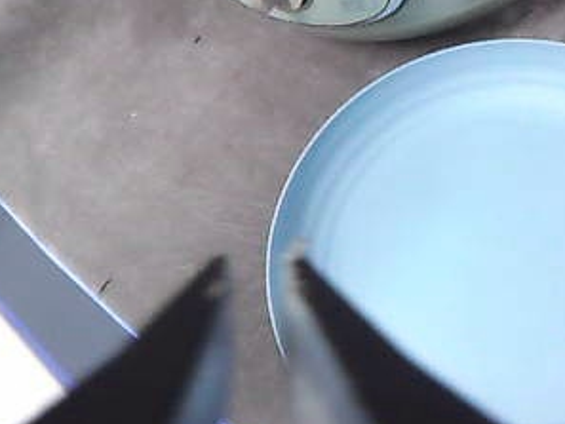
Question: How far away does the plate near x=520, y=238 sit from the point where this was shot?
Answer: Estimated at 38 centimeters.

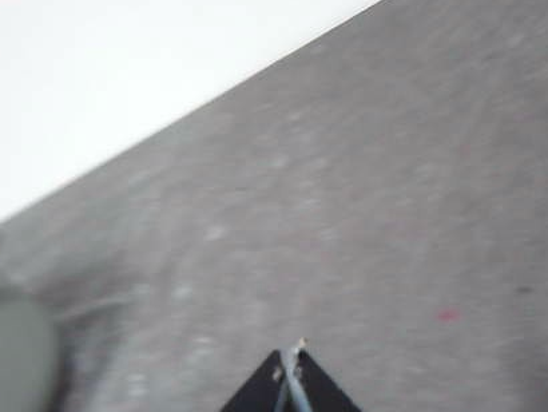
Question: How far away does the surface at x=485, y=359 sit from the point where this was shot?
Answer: Estimated at 25 centimeters.

